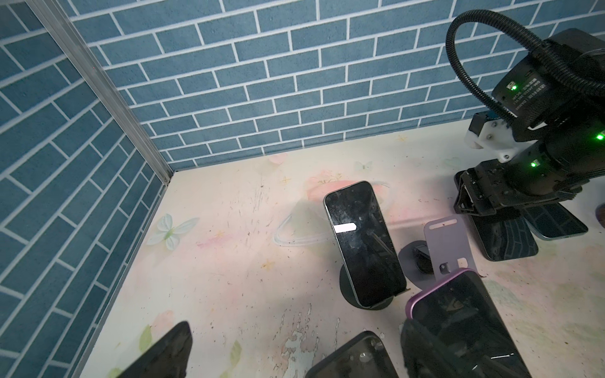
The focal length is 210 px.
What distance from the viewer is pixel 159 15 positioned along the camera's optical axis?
42.7cm

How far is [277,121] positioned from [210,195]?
0.868 ft

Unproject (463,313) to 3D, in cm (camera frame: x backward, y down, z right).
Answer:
(-17.7, 8.3, 14.2)

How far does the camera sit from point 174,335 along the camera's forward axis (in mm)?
82

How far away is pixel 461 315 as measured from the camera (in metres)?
0.177

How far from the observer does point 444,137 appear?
1.809ft

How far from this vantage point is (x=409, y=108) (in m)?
0.594

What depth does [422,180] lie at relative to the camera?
468 mm

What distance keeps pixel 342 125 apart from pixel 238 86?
11.76 inches

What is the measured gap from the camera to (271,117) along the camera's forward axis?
0.587 metres

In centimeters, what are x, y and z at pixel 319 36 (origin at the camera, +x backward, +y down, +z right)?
(-46.4, -34.9, 5.6)

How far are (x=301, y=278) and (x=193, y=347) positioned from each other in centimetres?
19.2

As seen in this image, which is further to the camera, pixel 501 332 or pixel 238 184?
pixel 238 184

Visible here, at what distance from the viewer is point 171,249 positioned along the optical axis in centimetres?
45.6

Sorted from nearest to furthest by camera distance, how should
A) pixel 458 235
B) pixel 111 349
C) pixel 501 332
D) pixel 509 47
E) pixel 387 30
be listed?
pixel 501 332 < pixel 458 235 < pixel 111 349 < pixel 387 30 < pixel 509 47

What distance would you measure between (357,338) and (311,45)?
0.532 metres

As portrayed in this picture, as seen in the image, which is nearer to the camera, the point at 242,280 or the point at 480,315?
the point at 480,315
